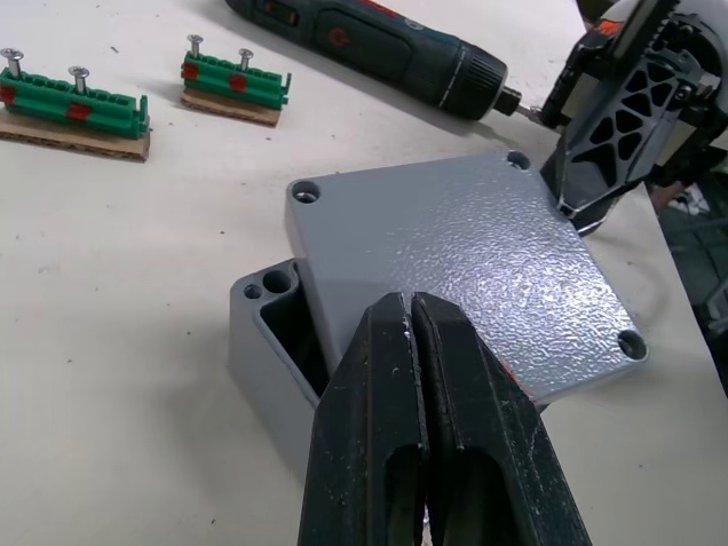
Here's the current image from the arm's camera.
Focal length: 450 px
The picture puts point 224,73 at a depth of 7.8 in.
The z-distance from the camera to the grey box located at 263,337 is 4.2 in.
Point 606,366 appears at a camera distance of 4.1 in.
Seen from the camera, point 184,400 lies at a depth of 5.0 in.
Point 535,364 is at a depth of 4.0 in.
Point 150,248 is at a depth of 5.9 in.
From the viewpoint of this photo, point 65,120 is 6.5 in away.
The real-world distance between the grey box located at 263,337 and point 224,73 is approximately 5.6 in.
